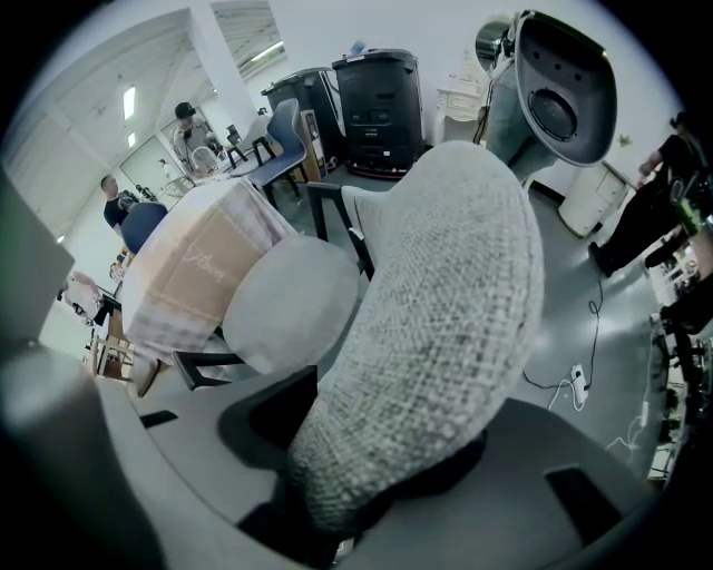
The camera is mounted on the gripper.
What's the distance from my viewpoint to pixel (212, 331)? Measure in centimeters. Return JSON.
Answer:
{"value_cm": 51.9}
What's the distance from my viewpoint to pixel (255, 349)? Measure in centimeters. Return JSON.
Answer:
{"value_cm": 36.3}
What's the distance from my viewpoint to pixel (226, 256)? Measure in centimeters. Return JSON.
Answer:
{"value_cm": 49.8}
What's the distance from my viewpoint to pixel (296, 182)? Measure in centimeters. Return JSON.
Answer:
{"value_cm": 154.4}
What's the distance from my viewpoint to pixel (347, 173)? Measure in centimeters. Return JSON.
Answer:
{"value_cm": 149.5}
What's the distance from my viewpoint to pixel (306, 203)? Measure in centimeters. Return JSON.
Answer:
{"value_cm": 136.0}
